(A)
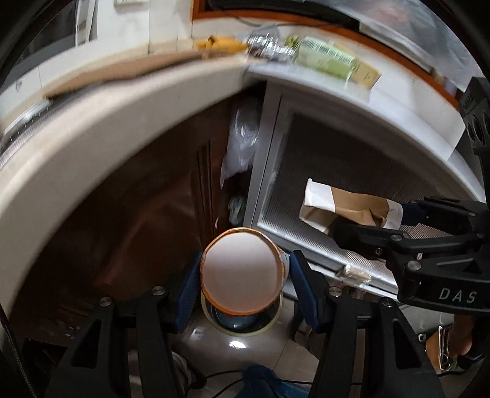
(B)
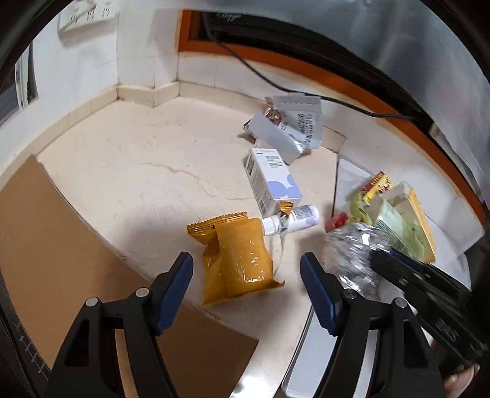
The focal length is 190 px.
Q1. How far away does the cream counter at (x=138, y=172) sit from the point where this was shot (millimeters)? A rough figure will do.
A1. About 215 millimeters

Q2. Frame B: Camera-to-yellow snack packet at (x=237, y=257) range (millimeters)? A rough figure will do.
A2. About 140 millimeters

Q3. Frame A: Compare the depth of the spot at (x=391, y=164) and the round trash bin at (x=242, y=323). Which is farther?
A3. The round trash bin at (x=242, y=323)

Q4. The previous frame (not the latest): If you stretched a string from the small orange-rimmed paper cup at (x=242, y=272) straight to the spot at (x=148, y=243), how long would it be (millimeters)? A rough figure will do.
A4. About 150 millimeters

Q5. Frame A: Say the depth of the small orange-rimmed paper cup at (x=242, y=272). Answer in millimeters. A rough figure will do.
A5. About 98 millimeters

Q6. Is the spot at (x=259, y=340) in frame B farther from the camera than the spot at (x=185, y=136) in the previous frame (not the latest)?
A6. No

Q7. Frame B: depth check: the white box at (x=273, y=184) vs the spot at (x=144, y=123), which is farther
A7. The spot at (x=144, y=123)

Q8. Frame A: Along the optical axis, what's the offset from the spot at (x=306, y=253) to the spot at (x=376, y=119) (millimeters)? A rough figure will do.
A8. About -256 millimeters

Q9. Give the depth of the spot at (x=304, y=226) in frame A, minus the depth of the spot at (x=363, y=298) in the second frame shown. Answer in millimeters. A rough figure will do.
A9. 300 millimeters

